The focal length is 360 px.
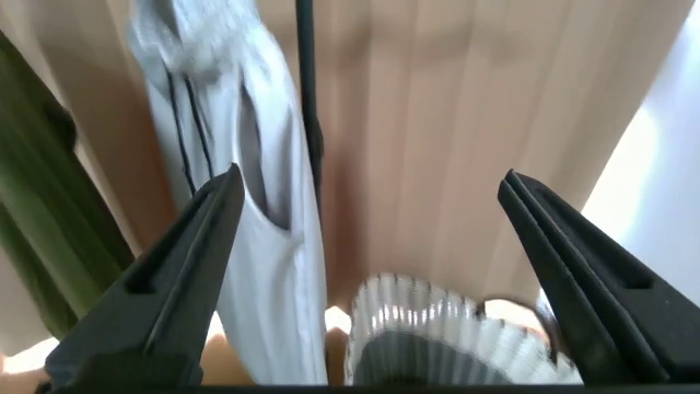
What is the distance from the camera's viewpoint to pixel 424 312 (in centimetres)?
72.5

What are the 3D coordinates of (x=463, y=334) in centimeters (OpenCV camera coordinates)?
(22.8, 27.2, 70.4)

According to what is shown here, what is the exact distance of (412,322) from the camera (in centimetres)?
74.8

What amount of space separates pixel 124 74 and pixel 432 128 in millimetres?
584

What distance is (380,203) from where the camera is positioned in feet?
2.862

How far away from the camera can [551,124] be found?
2.548ft

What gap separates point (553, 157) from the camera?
2.697 ft

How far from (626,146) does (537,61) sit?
308 mm

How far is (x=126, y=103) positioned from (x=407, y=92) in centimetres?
50.4

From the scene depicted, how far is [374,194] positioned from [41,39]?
25.55 inches

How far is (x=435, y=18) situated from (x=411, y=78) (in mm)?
112

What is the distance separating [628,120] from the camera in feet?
2.548

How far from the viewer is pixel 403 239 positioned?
0.971 meters

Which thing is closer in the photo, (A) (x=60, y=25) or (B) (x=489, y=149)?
(A) (x=60, y=25)

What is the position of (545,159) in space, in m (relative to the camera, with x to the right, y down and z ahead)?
(0.460, -0.089, 0.826)

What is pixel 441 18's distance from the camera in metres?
0.632

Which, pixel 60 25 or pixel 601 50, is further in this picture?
pixel 601 50

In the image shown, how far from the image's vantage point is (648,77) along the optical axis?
28.18 inches

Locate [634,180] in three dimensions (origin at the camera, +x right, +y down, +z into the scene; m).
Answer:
(0.653, -0.040, 0.802)

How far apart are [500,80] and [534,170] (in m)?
0.246
